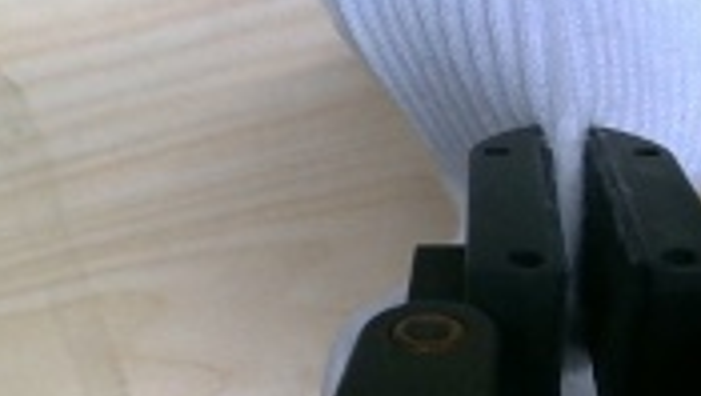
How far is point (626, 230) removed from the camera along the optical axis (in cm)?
8.8

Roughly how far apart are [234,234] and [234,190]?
10mm

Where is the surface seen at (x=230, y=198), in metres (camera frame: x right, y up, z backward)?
(-0.027, 0.000, -0.208)

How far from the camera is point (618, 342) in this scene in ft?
0.281

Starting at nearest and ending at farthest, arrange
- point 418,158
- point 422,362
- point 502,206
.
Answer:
point 422,362 < point 502,206 < point 418,158

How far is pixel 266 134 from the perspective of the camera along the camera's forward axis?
0.680 ft

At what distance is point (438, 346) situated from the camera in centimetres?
7.5

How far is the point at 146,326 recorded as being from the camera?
211 mm

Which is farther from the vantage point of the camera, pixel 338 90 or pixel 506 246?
pixel 338 90

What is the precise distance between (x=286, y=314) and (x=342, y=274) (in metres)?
0.016

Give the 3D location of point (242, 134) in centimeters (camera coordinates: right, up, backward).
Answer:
(-2.4, 1.5, -20.8)

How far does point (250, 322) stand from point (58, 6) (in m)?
0.083

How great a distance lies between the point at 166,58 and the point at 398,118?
54 mm

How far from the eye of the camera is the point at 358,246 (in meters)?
0.206

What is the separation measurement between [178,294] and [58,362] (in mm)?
31

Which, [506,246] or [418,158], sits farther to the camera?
[418,158]

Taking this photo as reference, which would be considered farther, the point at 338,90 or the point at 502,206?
the point at 338,90

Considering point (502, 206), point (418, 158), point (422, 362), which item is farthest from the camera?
point (418, 158)

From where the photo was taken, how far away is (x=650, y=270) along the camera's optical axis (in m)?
0.080

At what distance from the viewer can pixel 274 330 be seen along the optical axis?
209mm

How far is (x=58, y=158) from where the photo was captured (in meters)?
0.211

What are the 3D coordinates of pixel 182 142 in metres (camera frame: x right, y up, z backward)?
(-0.037, 0.013, -0.209)

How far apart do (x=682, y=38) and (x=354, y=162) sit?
0.090 m
